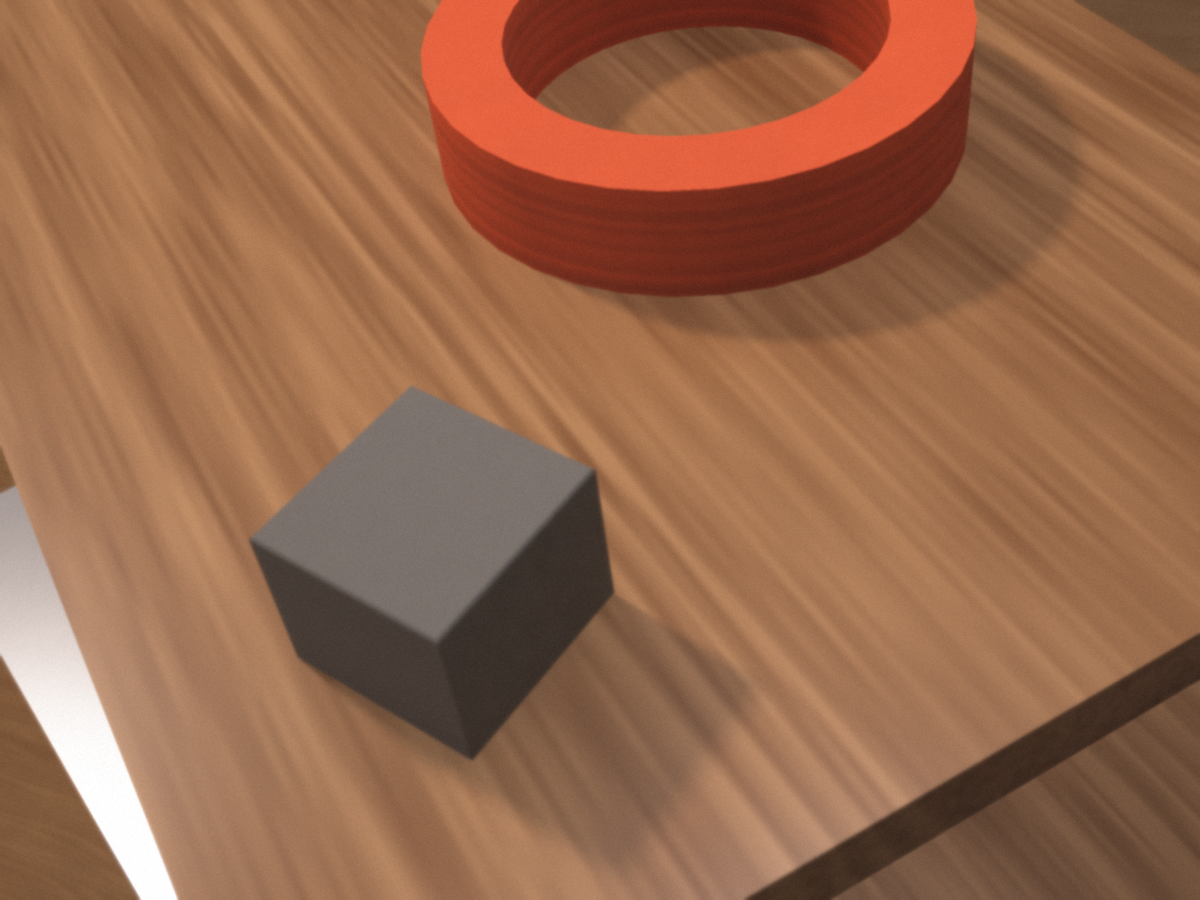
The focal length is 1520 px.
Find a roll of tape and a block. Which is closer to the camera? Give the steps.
Roll of tape: at (696, 186), depth ≈ 26.1 cm
Block: at (439, 567), depth ≈ 20.2 cm
Compare the depths: 20.2 < 26.1
Closer to the camera: block
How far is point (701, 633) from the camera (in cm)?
22.5
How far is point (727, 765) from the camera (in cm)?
20.9
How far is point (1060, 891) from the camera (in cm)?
33.1
